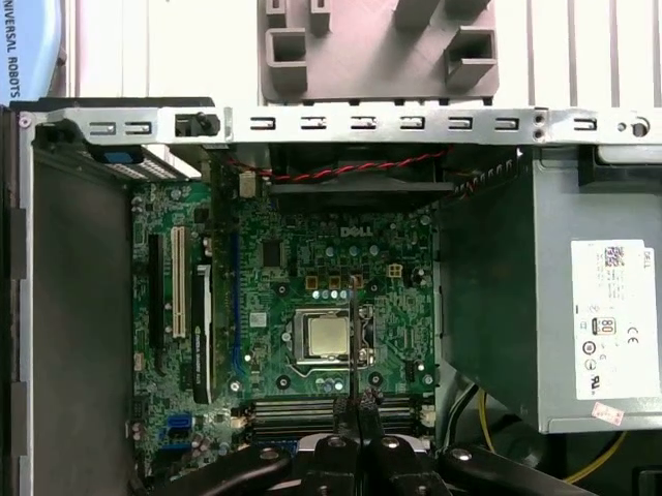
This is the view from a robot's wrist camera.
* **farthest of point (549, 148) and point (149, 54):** point (149, 54)
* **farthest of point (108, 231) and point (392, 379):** point (392, 379)
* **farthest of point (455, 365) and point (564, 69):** point (564, 69)
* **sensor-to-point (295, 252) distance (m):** 0.334
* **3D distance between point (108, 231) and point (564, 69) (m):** 0.403
